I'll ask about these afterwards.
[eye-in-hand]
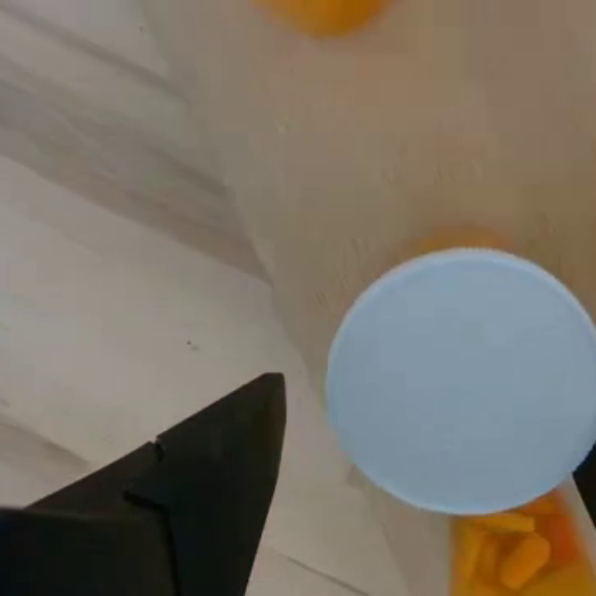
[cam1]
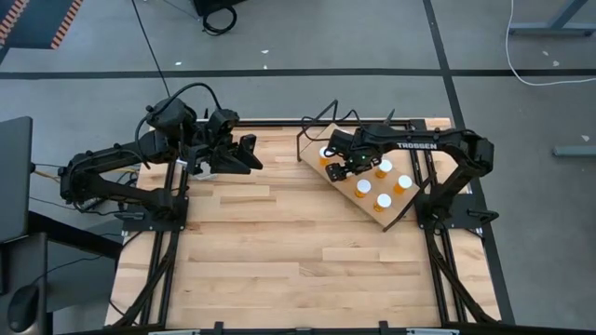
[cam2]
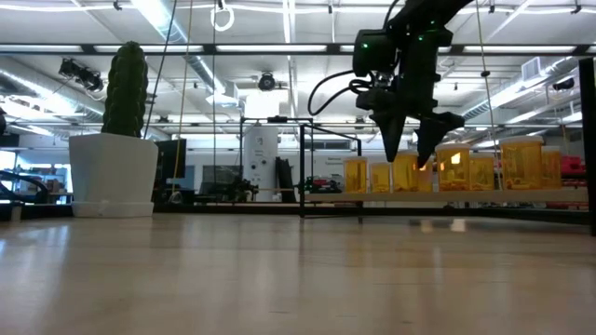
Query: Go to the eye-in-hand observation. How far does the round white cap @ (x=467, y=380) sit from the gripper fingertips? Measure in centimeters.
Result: About 3.0 cm.
